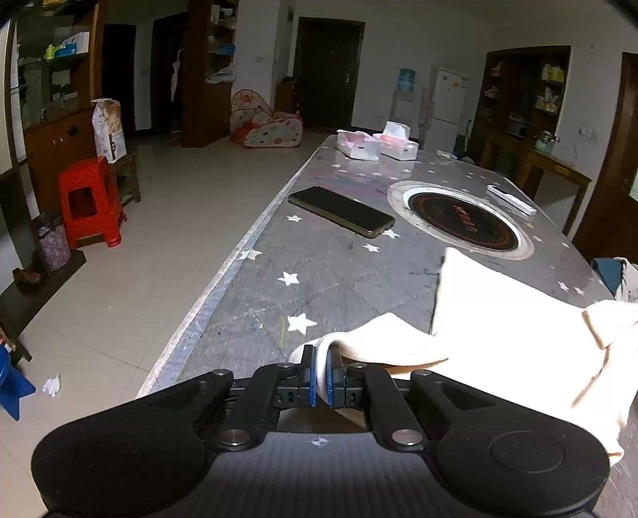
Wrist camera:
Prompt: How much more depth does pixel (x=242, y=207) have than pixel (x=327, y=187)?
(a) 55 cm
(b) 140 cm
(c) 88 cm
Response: (b)

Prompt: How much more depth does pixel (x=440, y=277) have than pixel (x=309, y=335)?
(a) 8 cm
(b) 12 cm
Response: (a)

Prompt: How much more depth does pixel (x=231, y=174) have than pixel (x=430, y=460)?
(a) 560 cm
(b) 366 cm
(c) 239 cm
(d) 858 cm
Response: (c)

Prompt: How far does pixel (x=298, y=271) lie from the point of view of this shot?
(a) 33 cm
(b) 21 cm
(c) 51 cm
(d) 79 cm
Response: (a)

